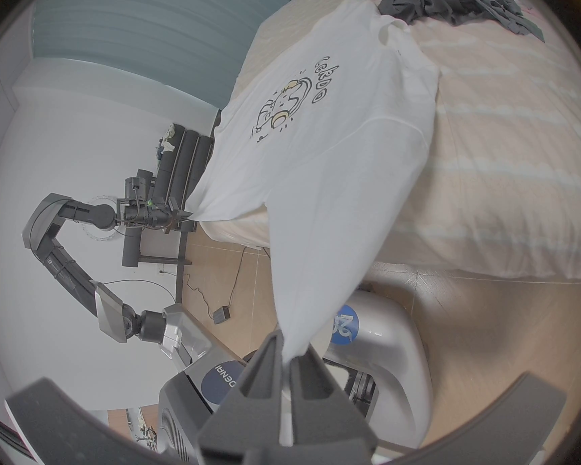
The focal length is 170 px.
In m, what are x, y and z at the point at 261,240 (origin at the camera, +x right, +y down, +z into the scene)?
(-0.066, 0.019, 0.392)

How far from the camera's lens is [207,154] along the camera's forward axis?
188.3cm

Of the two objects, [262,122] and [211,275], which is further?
[211,275]

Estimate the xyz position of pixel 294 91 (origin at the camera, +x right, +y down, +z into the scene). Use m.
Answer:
(0.014, -0.348, 0.364)

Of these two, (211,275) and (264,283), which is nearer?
(264,283)

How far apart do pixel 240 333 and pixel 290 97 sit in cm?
123.3

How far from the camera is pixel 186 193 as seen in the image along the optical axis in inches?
67.95

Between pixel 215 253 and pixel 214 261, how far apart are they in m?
0.073

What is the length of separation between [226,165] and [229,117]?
26.3cm

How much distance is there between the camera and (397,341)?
0.940 ft

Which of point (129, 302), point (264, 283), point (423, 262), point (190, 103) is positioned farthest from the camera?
point (190, 103)

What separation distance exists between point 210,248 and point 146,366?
185.1 cm

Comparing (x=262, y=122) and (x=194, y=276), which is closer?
(x=262, y=122)

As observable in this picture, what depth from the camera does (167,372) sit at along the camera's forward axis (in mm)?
1549

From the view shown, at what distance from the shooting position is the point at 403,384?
0.238 m

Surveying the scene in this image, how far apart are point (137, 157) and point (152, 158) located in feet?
0.581

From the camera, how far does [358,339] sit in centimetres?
33.0

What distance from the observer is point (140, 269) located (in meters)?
1.539

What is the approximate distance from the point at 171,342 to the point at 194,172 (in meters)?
1.923

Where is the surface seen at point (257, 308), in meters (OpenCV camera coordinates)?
(-0.189, 0.441, 0.941)

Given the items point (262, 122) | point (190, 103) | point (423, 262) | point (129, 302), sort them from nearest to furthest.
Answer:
point (423, 262), point (262, 122), point (129, 302), point (190, 103)

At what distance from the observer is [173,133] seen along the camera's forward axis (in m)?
1.541

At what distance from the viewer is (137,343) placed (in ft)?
4.400
